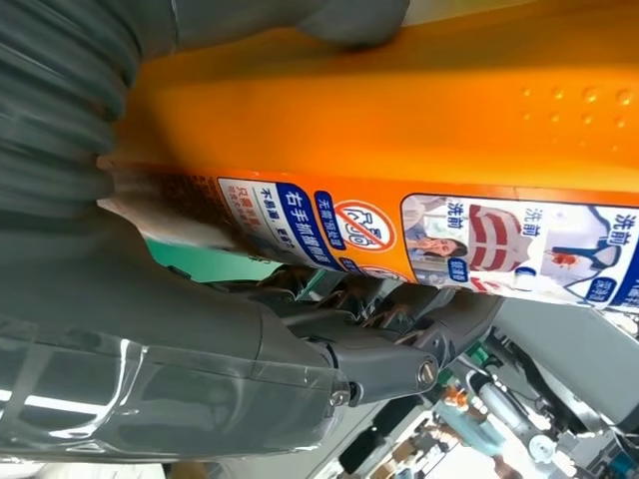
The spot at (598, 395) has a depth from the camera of 3.8 feet.
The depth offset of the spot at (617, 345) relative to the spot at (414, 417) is -3.4 feet.
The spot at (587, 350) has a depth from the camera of 3.9 feet.
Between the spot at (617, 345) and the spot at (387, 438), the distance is 4.4 feet.
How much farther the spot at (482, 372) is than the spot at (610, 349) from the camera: 1.2 feet.
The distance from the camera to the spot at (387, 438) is 7.1 feet.
